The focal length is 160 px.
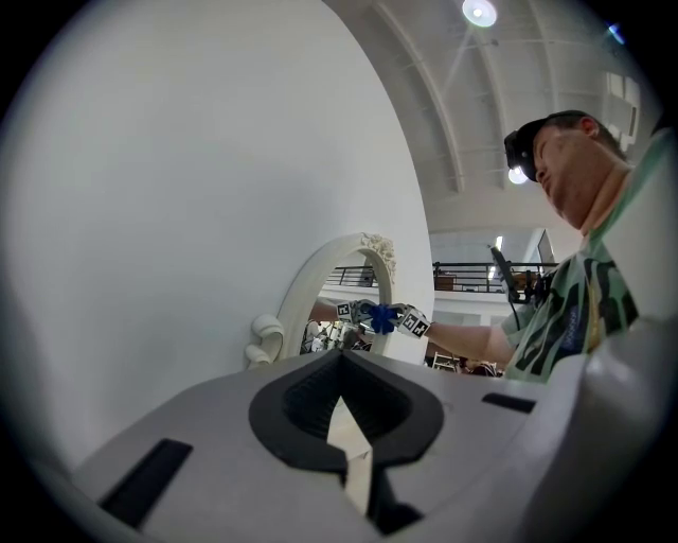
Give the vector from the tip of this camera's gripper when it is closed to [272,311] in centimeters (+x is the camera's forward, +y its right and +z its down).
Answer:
(20.2, -14.7, 2.9)

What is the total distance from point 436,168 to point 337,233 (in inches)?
203.93

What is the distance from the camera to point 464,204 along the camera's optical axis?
3.933 m

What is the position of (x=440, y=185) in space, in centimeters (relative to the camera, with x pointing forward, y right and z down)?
(397.3, 299.0, -258.0)

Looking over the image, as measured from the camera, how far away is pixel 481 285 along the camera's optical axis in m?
3.342

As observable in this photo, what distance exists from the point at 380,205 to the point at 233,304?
0.674 metres

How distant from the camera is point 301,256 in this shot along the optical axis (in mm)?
367

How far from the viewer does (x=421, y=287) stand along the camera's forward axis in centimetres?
126.1

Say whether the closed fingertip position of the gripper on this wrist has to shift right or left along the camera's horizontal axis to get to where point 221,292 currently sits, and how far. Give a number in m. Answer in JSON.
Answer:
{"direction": "left", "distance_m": 0.215}

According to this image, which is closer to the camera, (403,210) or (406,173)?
(403,210)

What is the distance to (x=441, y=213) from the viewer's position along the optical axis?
4.450 meters

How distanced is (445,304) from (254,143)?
4292mm

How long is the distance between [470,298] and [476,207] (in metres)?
2.917

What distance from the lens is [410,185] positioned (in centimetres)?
113.0

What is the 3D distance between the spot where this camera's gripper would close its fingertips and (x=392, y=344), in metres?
0.737

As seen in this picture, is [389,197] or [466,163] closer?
[389,197]

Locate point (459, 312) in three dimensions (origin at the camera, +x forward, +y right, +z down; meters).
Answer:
(3.125, 2.746, 0.943)

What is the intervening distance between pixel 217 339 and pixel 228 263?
0.139 m

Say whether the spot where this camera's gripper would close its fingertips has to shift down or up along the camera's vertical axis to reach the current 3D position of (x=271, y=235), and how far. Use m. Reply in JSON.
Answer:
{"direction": "up", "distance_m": 0.127}

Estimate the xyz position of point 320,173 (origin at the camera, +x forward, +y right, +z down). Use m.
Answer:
(0.408, -0.055, -0.277)

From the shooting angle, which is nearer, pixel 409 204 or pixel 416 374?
pixel 416 374

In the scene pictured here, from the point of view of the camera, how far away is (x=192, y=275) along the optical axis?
0.207m

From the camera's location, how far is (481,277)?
3.520 m

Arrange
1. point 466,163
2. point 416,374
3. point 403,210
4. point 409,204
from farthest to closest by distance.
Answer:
point 466,163, point 409,204, point 403,210, point 416,374

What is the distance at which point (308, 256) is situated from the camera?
0.382m

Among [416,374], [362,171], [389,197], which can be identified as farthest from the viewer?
[389,197]

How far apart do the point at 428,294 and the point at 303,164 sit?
168.0 centimetres
